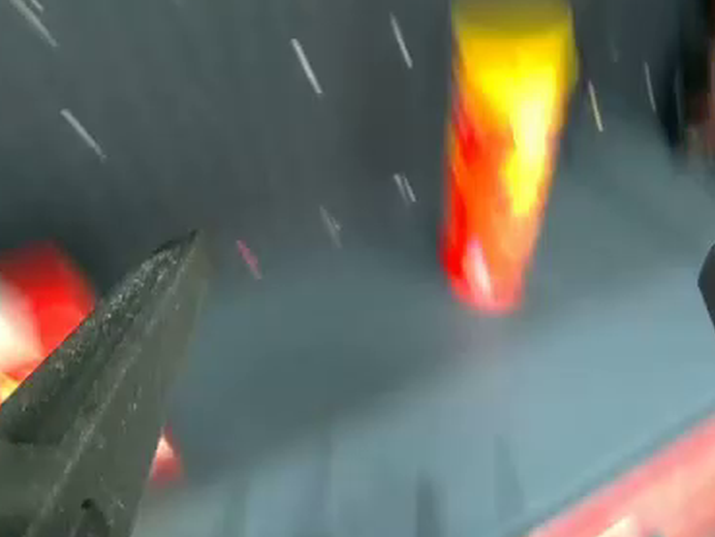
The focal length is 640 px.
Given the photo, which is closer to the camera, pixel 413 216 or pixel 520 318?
pixel 520 318

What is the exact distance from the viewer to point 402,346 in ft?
1.501

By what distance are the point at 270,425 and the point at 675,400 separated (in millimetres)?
272

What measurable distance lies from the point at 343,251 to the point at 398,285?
57 mm

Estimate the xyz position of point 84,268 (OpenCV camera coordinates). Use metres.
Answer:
(-0.174, 0.001, 0.424)

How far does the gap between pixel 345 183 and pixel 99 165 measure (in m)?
0.179

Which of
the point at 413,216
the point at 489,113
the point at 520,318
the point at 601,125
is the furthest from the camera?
the point at 601,125

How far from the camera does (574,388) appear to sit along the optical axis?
1.396ft

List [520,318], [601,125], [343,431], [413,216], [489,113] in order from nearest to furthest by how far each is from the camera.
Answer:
[489,113] → [343,431] → [520,318] → [413,216] → [601,125]

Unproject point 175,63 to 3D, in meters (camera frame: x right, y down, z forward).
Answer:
(-0.099, -0.112, 0.365)

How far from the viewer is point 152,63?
1.175 feet

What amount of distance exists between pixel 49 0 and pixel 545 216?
1.269ft

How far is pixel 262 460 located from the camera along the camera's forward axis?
0.404 meters

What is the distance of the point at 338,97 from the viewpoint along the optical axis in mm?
436

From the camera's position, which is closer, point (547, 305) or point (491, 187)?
point (491, 187)

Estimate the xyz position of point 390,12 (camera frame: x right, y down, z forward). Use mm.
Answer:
(22, -161, 410)

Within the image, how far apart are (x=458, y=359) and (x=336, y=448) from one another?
107 mm

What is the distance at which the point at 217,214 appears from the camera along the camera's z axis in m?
0.453

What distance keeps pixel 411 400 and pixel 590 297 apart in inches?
6.55

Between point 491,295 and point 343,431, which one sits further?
point 491,295

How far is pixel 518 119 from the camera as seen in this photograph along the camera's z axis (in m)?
0.349

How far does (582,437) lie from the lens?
15.78 inches

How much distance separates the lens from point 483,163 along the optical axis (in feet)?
1.247
